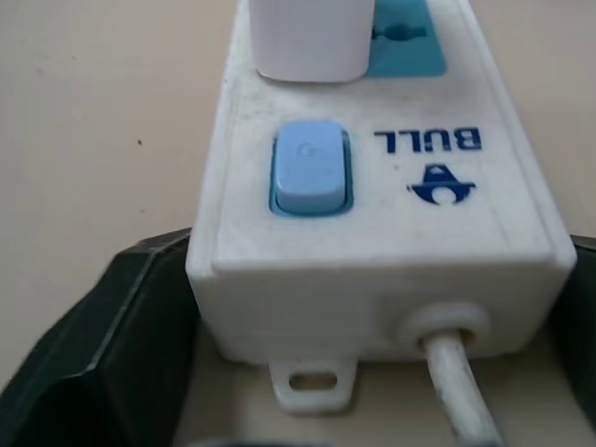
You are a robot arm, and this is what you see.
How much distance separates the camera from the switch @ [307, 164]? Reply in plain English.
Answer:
The distance between the lens and the switch @ [307, 164] is 7.7 cm.
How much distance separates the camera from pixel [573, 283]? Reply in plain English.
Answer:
The distance between the lens and pixel [573, 283] is 7.4 cm.
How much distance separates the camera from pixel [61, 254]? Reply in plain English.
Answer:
The distance between the lens and pixel [61, 254] is 10.4 cm.
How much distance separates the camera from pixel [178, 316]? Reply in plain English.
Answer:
The distance between the lens and pixel [178, 316] is 7.8 cm.
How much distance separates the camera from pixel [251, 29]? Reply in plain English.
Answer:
The distance between the lens and pixel [251, 29] is 9.1 cm.
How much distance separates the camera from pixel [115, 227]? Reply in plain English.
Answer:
The distance between the lens and pixel [115, 227] is 10.8 cm.
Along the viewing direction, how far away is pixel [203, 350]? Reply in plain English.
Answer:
The estimated depth of pixel [203, 350] from the camera is 8.9 cm.
